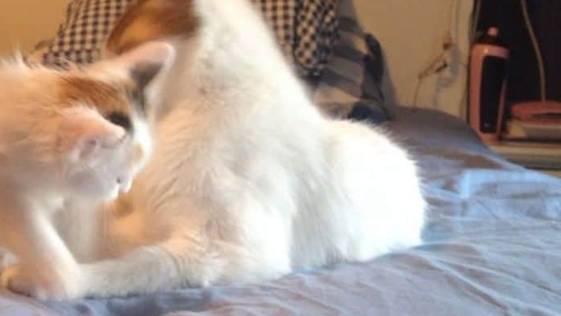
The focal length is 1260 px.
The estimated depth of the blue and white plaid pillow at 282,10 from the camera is 2.2 m.
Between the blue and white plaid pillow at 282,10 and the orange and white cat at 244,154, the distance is 0.8 m.
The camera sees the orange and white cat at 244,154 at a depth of 1.5 m.
